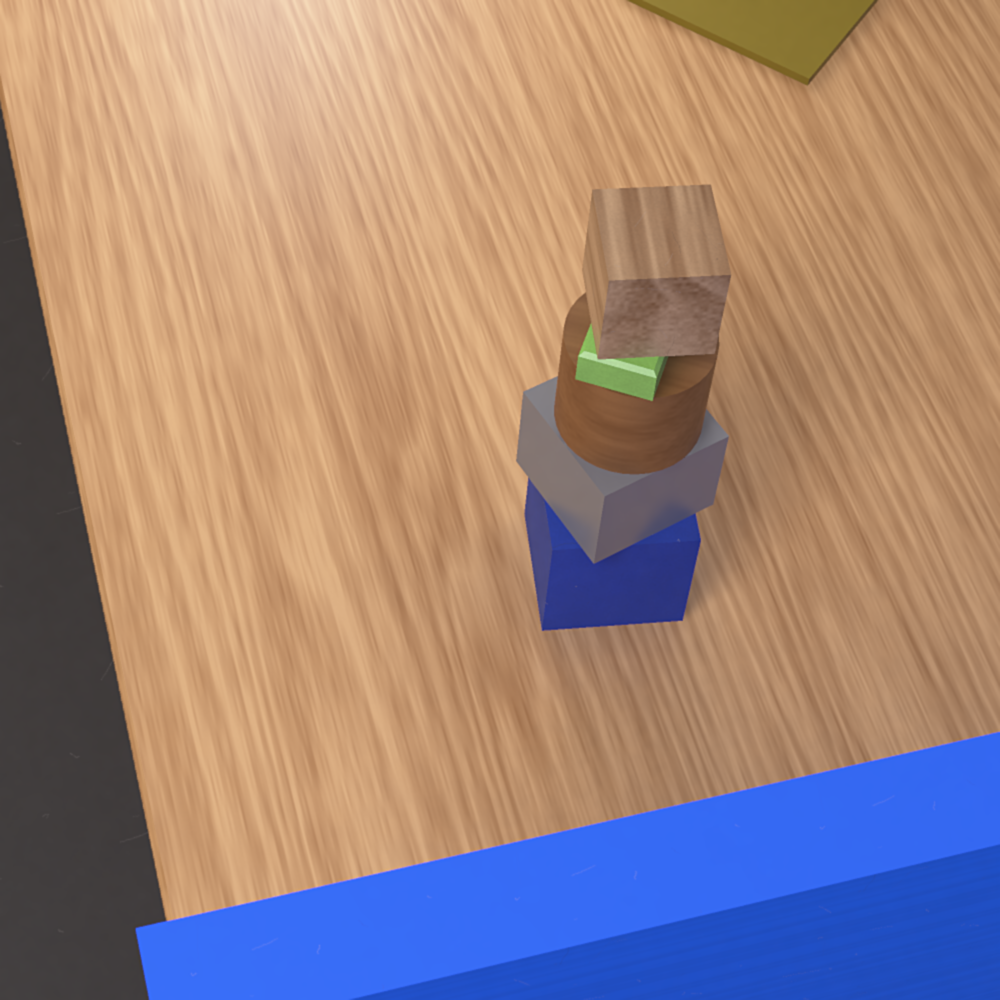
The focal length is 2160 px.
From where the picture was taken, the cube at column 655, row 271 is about 25.3 in away.
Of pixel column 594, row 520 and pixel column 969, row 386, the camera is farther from pixel column 969, row 386.
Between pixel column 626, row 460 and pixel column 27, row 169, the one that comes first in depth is pixel column 626, row 460.
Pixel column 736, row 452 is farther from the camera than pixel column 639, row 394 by 6.3 in.
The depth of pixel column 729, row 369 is 33.9 in.
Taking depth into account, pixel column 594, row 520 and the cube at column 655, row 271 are 4.4 in apart.
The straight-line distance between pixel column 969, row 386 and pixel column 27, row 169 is 15.7 in.
